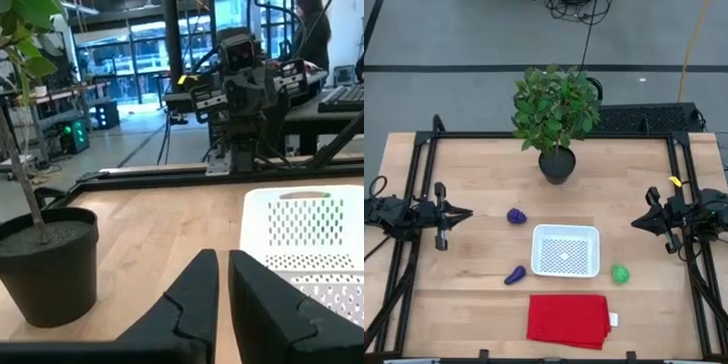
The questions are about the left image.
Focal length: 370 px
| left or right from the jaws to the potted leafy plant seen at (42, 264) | left |
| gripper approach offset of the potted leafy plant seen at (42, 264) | 21 centimetres |
